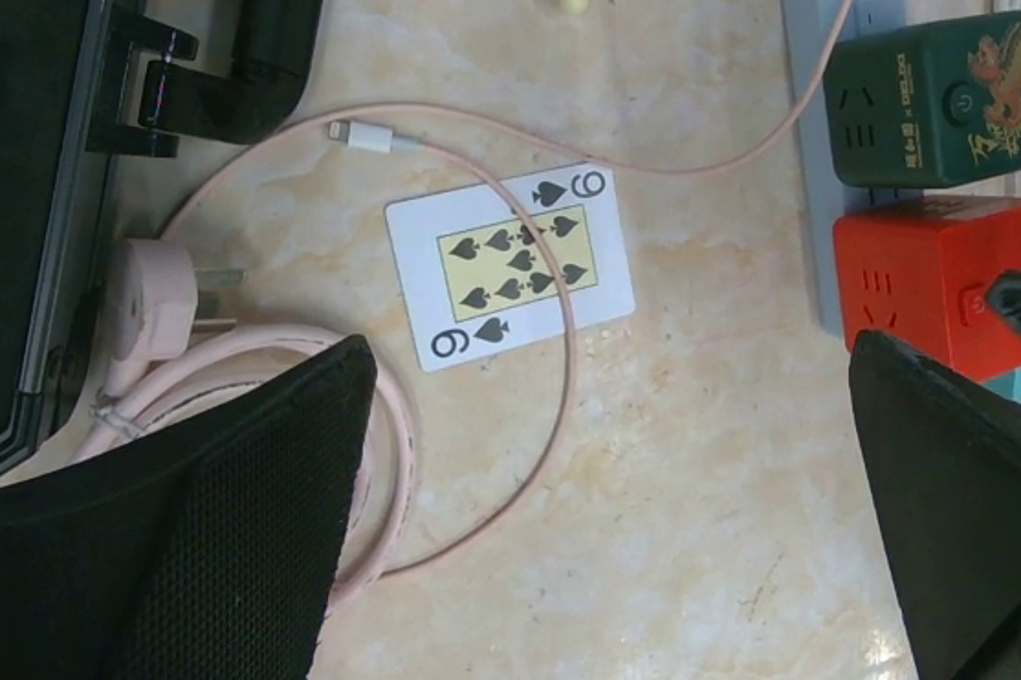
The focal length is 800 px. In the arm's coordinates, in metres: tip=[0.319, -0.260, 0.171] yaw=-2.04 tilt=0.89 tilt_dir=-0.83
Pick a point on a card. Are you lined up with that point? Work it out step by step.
Card: pixel (475, 275)
Spot straight below the gripper: (447, 280)
Offset right in the picture ~ 0.010 m
Offset up in the picture ~ 0.002 m
Picture right, in the arm's axes = (cos(yaw), sin(yaw)) = (cos(-2.04), sin(-2.04)) = (-0.452, -0.892)
Picture up, in the arm's axes = (-sin(yaw), cos(yaw)) = (0.892, -0.452)
Move = offset right * picture right + offset up * picture up = 0.010 * (-0.452, -0.892) + 0.002 * (0.892, -0.452) = (-0.003, -0.010) m
New position = tip + move = (0.319, -0.260) + (-0.003, -0.010) = (0.316, -0.270) m
Length of the move = sqrt((-0.003)**2 + (-0.010)**2) = 0.010 m
Lined up (within 0.02 m)? 0.010 < 0.02, so yes
